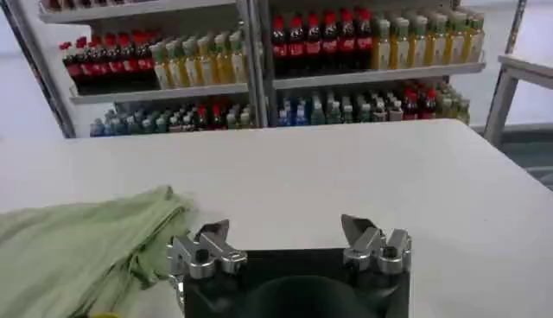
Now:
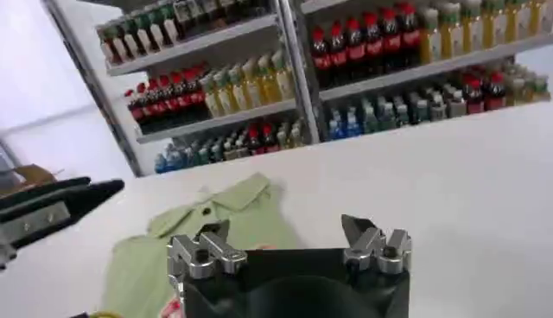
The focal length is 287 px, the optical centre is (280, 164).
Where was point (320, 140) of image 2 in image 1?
[270, 126]
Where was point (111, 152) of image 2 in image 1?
[39, 109]
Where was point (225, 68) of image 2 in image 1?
[180, 39]
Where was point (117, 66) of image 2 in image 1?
[54, 13]
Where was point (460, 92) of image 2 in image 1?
[399, 102]
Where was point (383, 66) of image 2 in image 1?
[335, 66]
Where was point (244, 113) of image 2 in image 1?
[195, 89]
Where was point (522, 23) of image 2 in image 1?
[456, 49]
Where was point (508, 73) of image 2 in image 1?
[442, 91]
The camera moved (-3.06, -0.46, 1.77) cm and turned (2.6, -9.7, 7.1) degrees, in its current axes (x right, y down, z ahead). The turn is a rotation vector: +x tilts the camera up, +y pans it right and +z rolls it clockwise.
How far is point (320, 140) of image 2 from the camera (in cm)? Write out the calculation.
In image 1: (270, 126)
Lens distortion: small
With the camera's turn undone = (270, 126) rotated by (-2.6, 9.7, -7.1) degrees = (315, 137)
Parallax in x = 315 − 320 = -5 px, too small to triangulate
Depth ≈ 129.2 cm
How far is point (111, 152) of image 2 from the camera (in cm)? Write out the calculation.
In image 1: (39, 109)
Lens distortion: small
With the camera's turn undone = (39, 109) rotated by (-2.6, 9.7, -7.1) degrees = (110, 152)
Parallax in x = 110 − 111 = -1 px, too small to triangulate
Depth ≈ 234.1 cm
